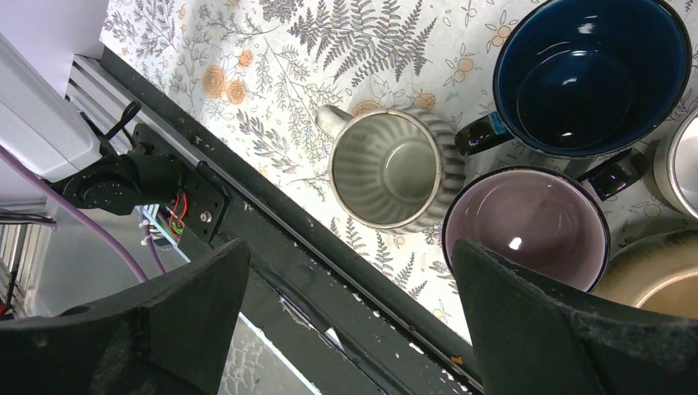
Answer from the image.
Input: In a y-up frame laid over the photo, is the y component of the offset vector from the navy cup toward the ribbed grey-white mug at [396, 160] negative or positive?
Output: Negative.
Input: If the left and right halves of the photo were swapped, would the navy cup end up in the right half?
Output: No.
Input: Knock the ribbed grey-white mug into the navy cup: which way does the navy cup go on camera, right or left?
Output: Right.
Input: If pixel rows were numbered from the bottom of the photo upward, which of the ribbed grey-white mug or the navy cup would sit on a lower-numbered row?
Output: The ribbed grey-white mug.
